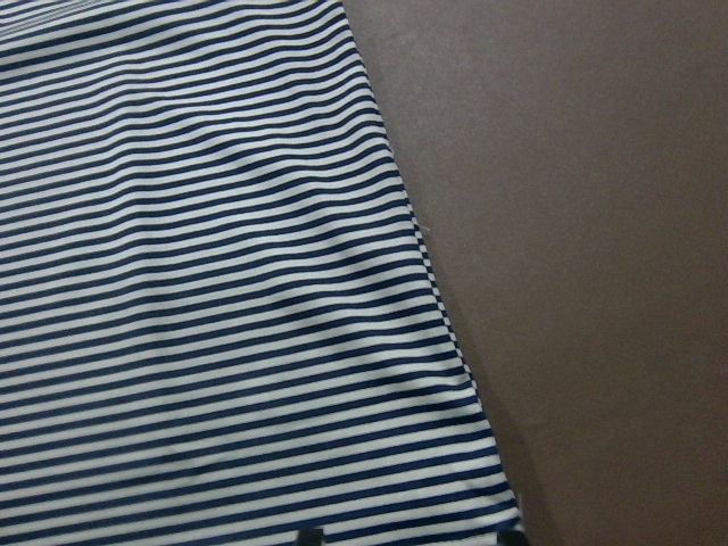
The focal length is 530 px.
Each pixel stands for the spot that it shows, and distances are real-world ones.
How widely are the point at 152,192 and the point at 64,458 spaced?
0.11 metres

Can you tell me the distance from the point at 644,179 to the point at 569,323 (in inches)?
2.70

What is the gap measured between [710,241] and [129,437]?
0.24 m

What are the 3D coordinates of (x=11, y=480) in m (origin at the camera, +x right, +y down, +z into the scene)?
(-0.134, 0.080, 0.199)

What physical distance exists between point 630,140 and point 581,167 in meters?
0.02

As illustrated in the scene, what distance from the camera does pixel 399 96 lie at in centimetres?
23.3

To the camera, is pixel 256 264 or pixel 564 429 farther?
pixel 256 264

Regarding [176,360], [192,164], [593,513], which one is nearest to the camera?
[593,513]

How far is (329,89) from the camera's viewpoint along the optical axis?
236 mm

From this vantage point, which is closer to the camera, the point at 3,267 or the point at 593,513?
the point at 593,513

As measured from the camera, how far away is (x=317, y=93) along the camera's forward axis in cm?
23.6

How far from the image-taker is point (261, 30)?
0.24 meters

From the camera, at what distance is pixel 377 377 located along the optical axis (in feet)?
0.65

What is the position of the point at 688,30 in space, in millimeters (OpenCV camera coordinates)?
(142, -106, 230)

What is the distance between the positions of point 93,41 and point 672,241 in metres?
0.27

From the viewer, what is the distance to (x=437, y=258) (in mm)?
211

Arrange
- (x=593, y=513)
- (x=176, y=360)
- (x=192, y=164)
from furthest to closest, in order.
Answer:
(x=192, y=164), (x=176, y=360), (x=593, y=513)

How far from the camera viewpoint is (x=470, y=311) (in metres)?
0.20

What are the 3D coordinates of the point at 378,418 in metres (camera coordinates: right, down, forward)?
(0.005, 0.054, 0.194)

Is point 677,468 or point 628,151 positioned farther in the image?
point 628,151

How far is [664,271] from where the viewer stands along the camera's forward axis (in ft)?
0.66

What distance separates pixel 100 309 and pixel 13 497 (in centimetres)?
7.6

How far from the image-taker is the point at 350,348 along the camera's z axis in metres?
0.20
